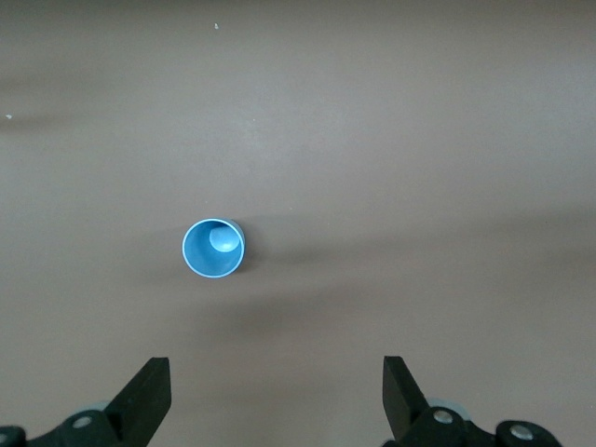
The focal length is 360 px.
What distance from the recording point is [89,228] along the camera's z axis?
1.809 feet

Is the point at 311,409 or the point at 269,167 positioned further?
the point at 311,409

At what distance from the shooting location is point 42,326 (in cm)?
56.7

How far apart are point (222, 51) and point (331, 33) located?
0.536 ft

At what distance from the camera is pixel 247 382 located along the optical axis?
23.62 inches

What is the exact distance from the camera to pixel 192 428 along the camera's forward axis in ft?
1.989

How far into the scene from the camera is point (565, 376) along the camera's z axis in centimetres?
63.7

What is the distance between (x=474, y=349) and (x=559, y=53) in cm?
49.4

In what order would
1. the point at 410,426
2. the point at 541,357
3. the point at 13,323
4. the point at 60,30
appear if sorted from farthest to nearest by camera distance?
the point at 541,357, the point at 13,323, the point at 60,30, the point at 410,426

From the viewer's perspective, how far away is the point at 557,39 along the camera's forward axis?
55.0cm

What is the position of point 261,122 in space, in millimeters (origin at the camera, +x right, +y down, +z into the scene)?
(-60, -158, 543)

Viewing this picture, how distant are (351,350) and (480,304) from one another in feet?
0.760

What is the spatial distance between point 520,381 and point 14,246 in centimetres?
86.5

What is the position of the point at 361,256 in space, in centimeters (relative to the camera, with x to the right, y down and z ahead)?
(9.9, 4.7, 58.5)

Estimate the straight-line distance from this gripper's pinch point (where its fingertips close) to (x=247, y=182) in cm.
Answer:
42.0

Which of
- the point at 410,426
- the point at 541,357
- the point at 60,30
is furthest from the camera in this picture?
the point at 541,357

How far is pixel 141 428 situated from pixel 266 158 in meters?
0.464

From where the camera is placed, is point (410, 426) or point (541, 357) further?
point (541, 357)

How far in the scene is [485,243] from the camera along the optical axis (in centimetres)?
59.5

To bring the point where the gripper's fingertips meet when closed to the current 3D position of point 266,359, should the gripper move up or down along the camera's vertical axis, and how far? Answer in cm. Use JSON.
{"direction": "down", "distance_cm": 15.7}

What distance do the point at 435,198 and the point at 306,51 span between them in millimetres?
301

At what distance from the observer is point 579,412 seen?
2.130 feet

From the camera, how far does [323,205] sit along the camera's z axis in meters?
0.570

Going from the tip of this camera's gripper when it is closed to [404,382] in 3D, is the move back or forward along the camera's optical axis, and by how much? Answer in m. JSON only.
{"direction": "back", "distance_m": 0.039}

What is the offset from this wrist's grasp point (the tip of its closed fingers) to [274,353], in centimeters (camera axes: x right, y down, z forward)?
(-3.4, 14.6, 43.3)

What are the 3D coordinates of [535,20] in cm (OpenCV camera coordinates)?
(35.5, -31.3, 54.3)

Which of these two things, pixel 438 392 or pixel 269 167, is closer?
pixel 269 167
